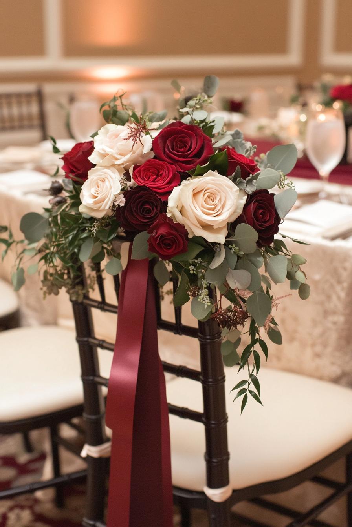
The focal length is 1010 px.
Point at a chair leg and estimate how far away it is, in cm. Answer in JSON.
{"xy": [56, 466], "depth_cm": 243.5}
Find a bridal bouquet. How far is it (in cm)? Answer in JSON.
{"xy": [176, 218], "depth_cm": 153.5}
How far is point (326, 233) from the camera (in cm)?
204.7
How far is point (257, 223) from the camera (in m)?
1.528
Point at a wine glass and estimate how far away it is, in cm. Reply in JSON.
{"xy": [324, 141], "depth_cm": 235.5}
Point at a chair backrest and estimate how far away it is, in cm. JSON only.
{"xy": [203, 375], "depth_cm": 165.5}
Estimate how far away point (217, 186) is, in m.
1.533
